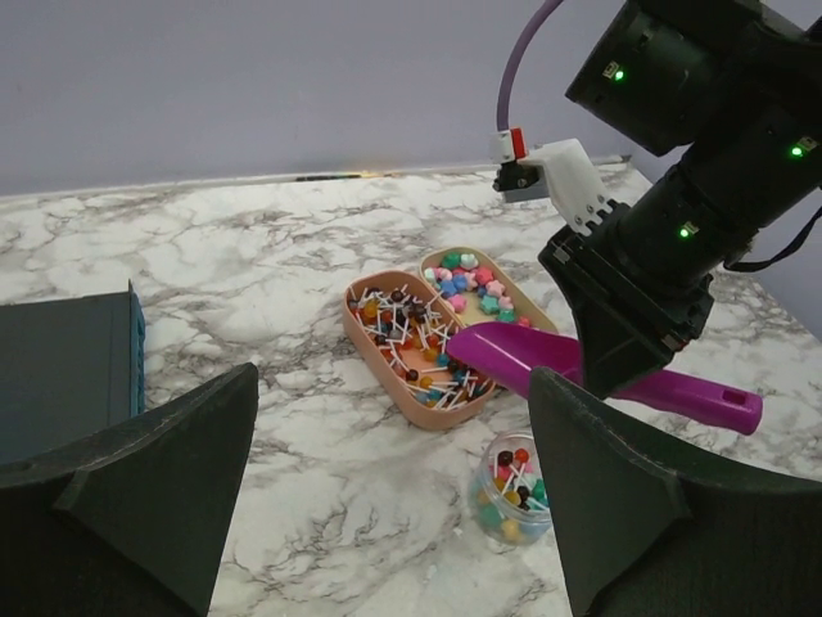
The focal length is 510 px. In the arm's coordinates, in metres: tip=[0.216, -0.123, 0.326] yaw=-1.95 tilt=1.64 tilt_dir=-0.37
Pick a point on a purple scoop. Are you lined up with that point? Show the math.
Purple scoop: pixel (504, 350)
Where the gripper would land if it went straight down: below the image
Error right in the image ≈ 0.111 m
Error up in the image ≈ 0.166 m
Image right, in the arm's axes = (cos(yaw), sin(yaw)) = (cos(-1.95), sin(-1.95)) = (-0.370, -0.929)
Image up, in the arm's axes = (-sin(yaw), cos(yaw)) = (0.929, -0.370)
Move = error right * image right + error up * image up = 0.111 * (-0.370, -0.929) + 0.166 * (0.929, -0.370) = (0.113, -0.165) m
Target = tip + move = (0.216, -0.123) + (0.113, -0.165) = (0.329, -0.288) m
Distance to move = sqrt(0.113^2 + (-0.165)^2) = 0.200 m
Lined up (within 0.02 m)? 0.200 >= 0.02, so no
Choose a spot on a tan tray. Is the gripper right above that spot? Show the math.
Tan tray: pixel (427, 418)
Where the gripper would land if it went straight down: below the image
Error right in the image ≈ 0.072 m
Error up in the image ≈ 0.171 m
Image right, in the arm's axes = (cos(yaw), sin(yaw)) = (cos(-1.95), sin(-1.95)) = (-0.370, -0.929)
Image up, in the arm's axes = (-sin(yaw), cos(yaw)) = (0.929, -0.370)
Move = error right * image right + error up * image up = 0.072 * (-0.370, -0.929) + 0.171 * (0.929, -0.370) = (0.132, -0.130) m
Target = tip + move = (0.216, -0.123) + (0.132, -0.130) = (0.348, -0.253) m
Distance to move = sqrt(0.132^2 + (-0.130)^2) = 0.185 m
Lined up (within 0.02 m)? 0.185 >= 0.02, so no
